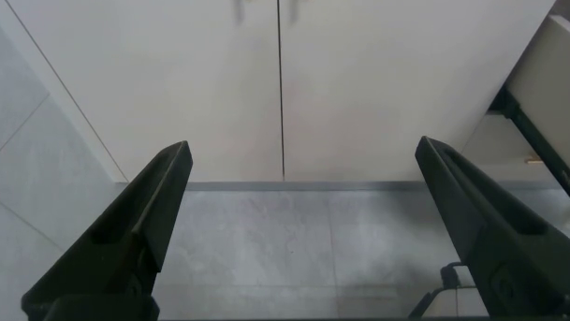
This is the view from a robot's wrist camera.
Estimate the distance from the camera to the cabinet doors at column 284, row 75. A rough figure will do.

~53 cm

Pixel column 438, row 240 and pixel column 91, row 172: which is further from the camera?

pixel column 438, row 240

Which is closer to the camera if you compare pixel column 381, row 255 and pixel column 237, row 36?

pixel column 237, row 36

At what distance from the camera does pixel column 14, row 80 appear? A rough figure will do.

~47 cm

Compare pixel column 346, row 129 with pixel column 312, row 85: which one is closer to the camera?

pixel column 312, row 85

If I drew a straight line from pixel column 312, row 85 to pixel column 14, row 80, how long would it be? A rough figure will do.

~48 cm

